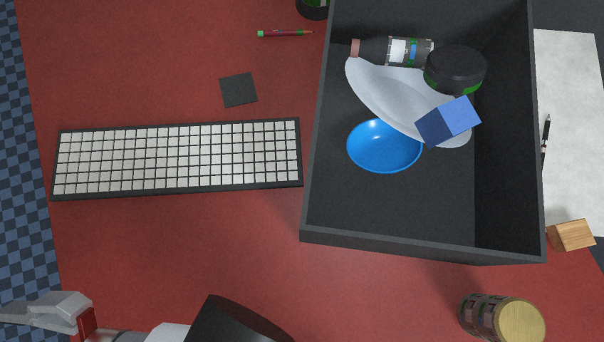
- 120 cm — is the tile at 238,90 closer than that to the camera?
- yes
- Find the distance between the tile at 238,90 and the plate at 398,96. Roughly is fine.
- I get 30 cm.
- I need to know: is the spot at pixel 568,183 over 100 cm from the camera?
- no
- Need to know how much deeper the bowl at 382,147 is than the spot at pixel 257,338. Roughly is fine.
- Close to 32 cm.
